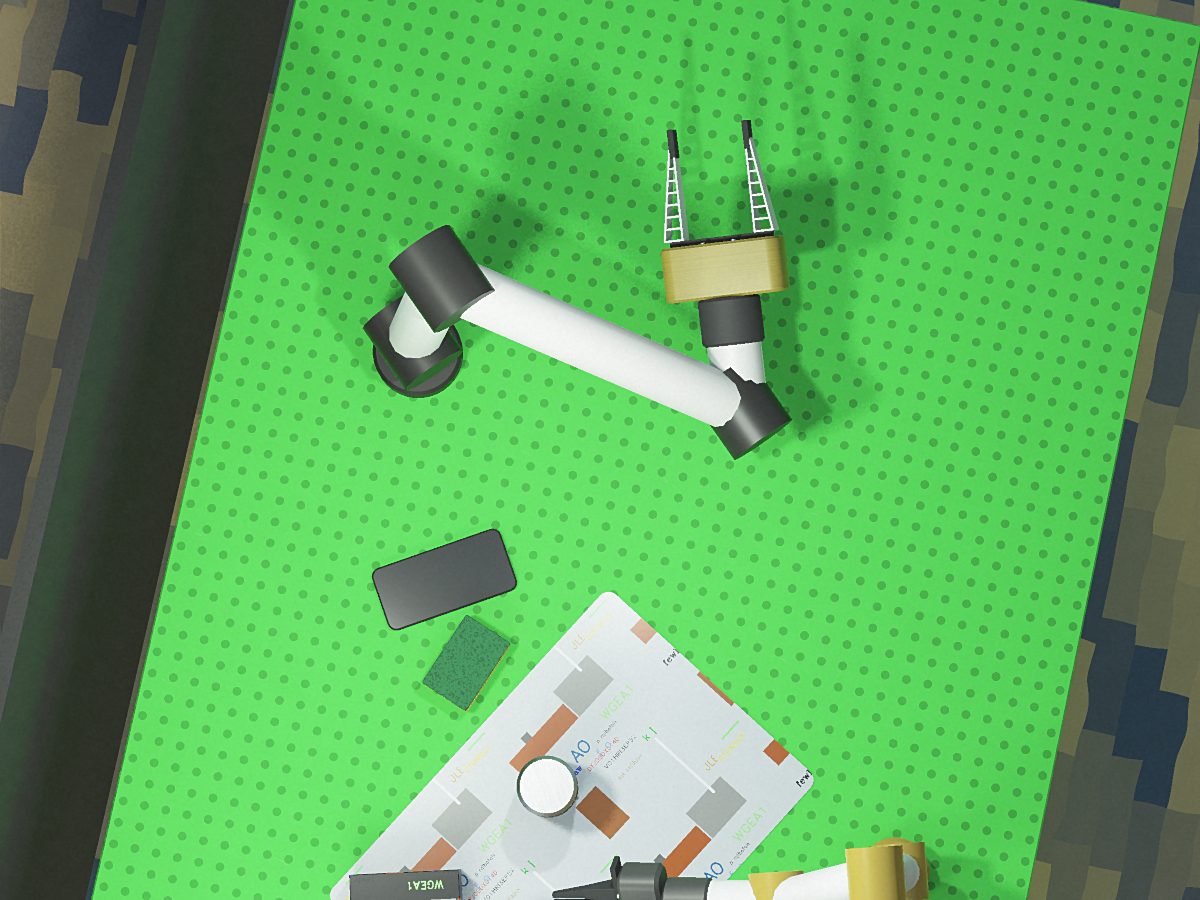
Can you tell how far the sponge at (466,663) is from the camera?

It's 4.29 m away.

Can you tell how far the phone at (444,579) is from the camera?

It's 4.33 m away.

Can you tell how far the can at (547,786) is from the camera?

It's 4.19 m away.

